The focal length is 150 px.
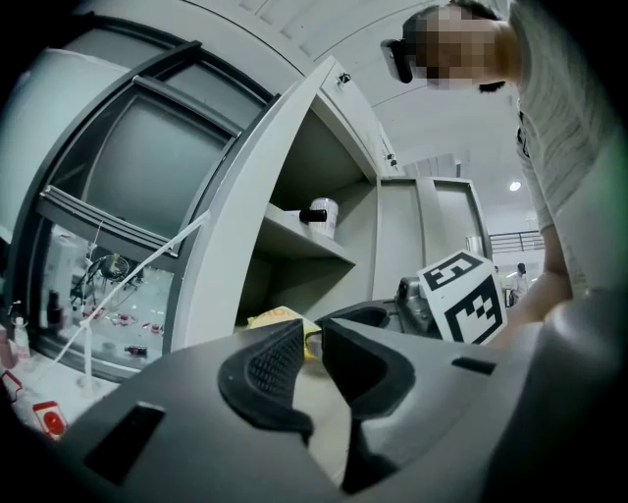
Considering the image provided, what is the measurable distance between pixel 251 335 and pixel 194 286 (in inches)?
1.77

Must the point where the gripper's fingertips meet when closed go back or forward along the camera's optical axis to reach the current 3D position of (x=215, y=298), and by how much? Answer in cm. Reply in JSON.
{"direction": "back", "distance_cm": 3.0}

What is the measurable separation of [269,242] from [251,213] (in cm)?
21.6

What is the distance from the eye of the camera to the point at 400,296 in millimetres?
154

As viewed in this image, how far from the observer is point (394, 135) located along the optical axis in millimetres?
1432

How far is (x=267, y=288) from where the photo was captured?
552 mm

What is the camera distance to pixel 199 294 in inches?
2.90

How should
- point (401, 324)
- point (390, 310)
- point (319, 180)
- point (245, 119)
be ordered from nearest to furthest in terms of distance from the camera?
point (401, 324), point (390, 310), point (319, 180), point (245, 119)

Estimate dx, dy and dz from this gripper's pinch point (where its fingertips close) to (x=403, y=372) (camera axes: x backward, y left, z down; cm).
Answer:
(6.6, -2.8, -0.5)

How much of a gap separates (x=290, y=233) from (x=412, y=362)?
0.19 meters

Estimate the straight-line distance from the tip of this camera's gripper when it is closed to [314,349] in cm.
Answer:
5.6

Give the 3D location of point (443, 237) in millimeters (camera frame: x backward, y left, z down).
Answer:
(-247, -264, -29)

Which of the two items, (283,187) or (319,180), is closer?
(319,180)

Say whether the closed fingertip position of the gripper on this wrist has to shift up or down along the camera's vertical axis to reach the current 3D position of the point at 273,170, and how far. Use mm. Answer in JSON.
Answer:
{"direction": "up", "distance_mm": 124}

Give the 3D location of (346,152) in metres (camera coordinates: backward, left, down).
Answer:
(-0.315, -0.080, -0.238)

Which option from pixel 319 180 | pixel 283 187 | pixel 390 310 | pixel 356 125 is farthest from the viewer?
pixel 283 187

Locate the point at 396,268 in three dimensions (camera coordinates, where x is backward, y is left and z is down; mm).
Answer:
(-276, -167, 35)

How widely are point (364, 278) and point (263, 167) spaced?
281mm

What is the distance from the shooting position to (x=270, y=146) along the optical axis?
11.5 centimetres

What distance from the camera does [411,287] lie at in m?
0.14

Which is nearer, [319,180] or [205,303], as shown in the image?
[205,303]

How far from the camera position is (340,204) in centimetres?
43.4

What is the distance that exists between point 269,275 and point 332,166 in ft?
1.44

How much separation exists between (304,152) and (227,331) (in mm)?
401

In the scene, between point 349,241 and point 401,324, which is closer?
point 401,324

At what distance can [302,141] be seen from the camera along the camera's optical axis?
0.31 meters

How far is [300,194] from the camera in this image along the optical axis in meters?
0.52
